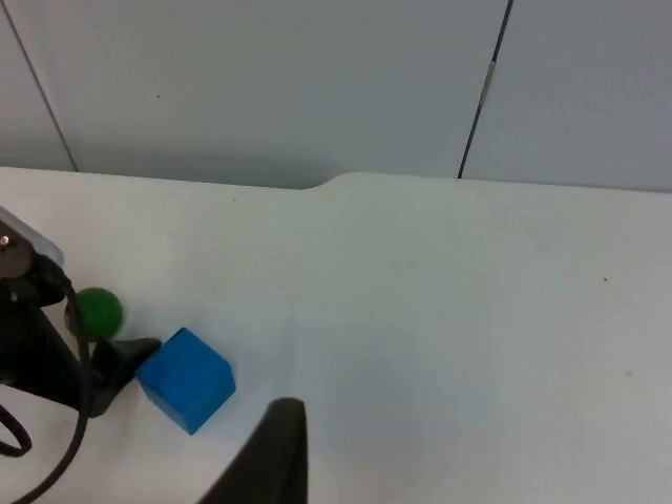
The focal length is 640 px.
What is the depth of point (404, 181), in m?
0.661
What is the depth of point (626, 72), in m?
0.530
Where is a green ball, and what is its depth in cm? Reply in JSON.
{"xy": [101, 309], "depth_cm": 51.6}
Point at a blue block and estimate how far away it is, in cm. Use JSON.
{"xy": [185, 377], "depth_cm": 46.7}
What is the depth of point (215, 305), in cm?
56.7
